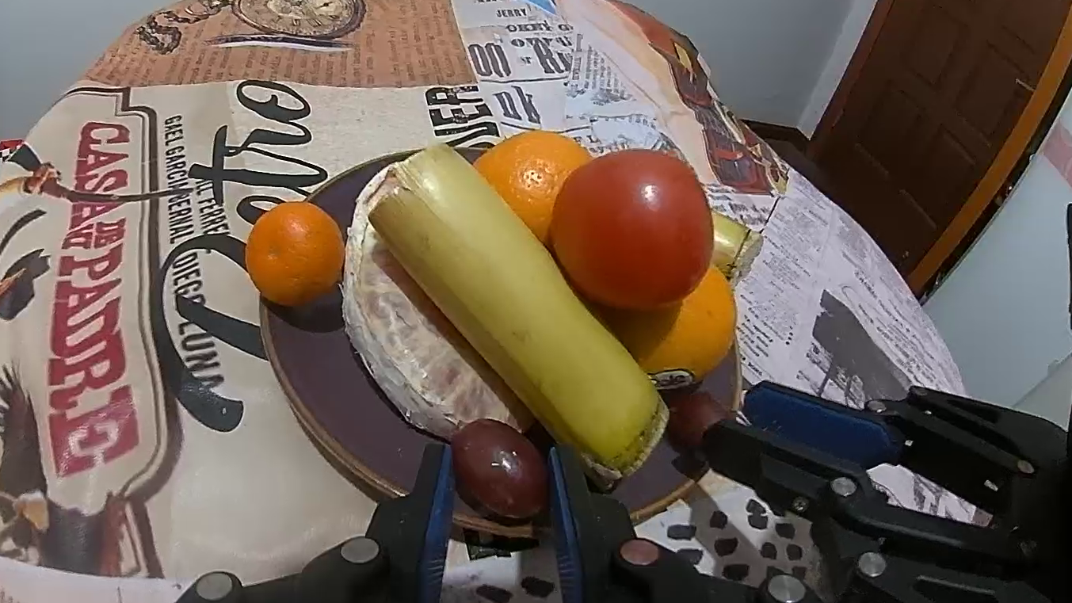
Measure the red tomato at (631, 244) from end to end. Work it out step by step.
Real span ≈ 4.3 cm
Edge pixels: (631, 150), (631, 308)
Span in the image = 308 − 150 = 158 px
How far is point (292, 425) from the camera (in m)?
0.147
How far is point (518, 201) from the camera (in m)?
0.156
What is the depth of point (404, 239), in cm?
12.8
